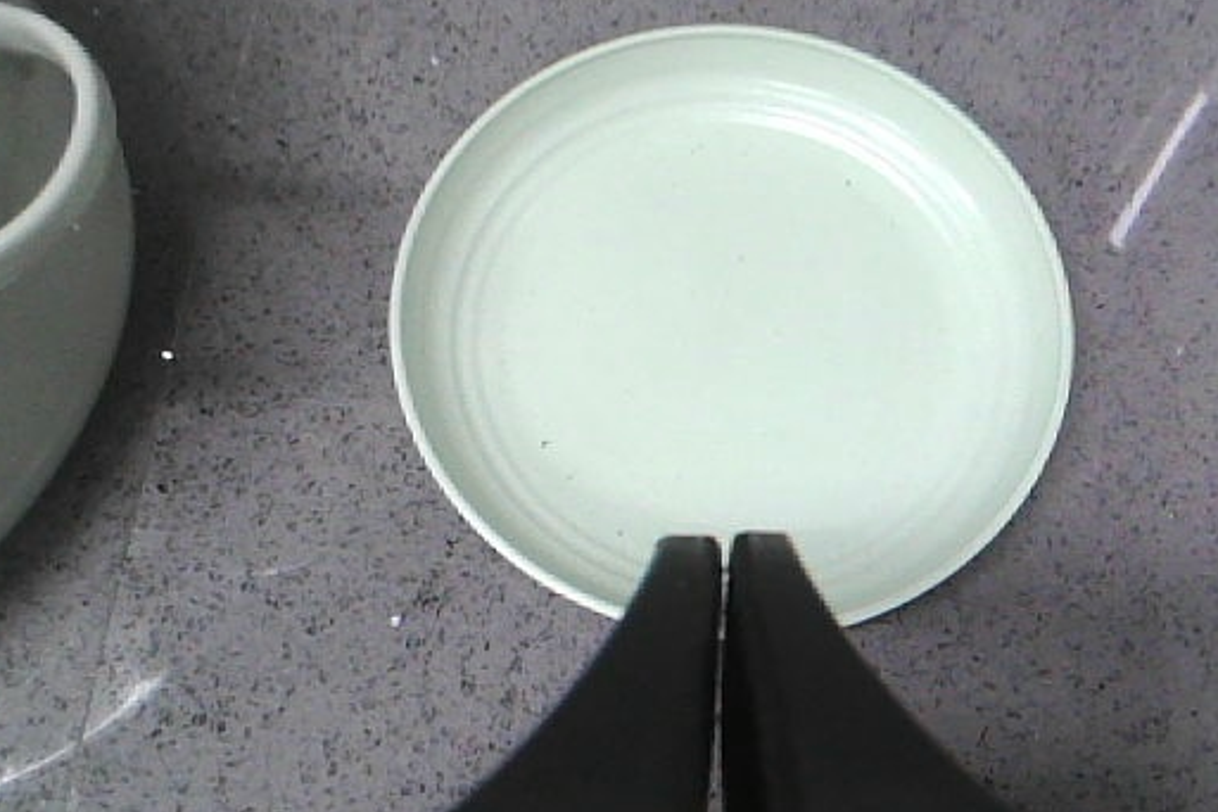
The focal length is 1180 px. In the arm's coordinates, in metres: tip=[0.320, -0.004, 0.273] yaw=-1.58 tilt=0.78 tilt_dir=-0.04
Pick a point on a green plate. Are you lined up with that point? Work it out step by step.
Green plate: pixel (725, 283)
Where the gripper would land if lowered straight down: (685, 761)
Error right in the picture ≈ 0.008 m
Error up in the picture ≈ 0.140 m
Picture right, in the arm's axes = (cos(yaw), sin(yaw)) = (cos(-1.58), sin(-1.58)) = (-0.009, -1.000)
Picture up, in the arm's axes = (-sin(yaw), cos(yaw)) = (1.000, -0.009)
Move = error right · picture right + error up · picture up = 0.008 · (-0.009, -1.000) + 0.140 · (1.000, -0.009) = (0.140, -0.009) m
Target = tip + move = (0.320, -0.004) + (0.140, -0.009) = (0.460, -0.013) m
Distance to move = √(0.140² + (-0.009)²) = 0.140 m
Lined up (within 0.02 m)? 0.140 ≥ 0.02, so no
